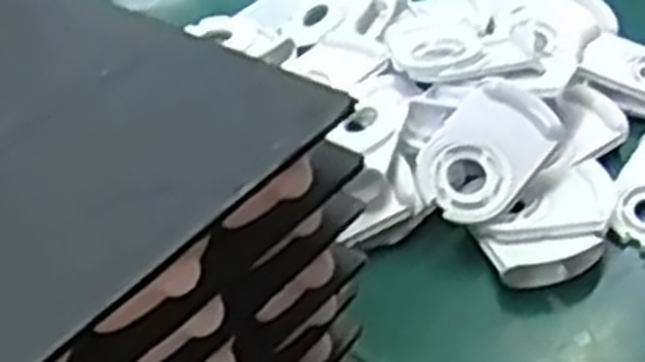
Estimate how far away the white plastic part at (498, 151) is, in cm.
58.7
